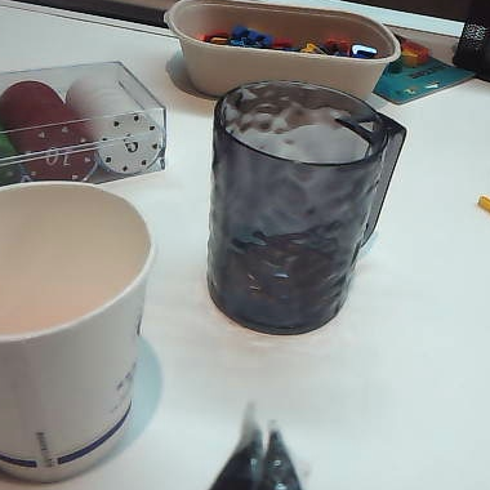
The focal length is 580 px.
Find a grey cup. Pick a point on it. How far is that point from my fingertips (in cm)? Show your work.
Where the fingertips would meet: pixel (262, 439), depth ~ 9.6 cm
Grey cup: pixel (294, 206), depth ~ 23.3 cm
Forward = object depth - fingertip depth = 23.3 - 9.6 = 13.7 cm
Right of the fingertips ~ 0.0 cm
Down from the fingertips ~ -3.9 cm
Distance = sqrt(forward**2 + right**2 + down**2) = sqrt(13.7**2 + 0.0**2 + (-3.9)**2) = 14.2 cm
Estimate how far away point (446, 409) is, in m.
0.259
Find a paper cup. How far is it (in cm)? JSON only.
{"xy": [27, 321], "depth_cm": 22.7}
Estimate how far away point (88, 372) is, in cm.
17.6
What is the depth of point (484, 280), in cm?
33.6
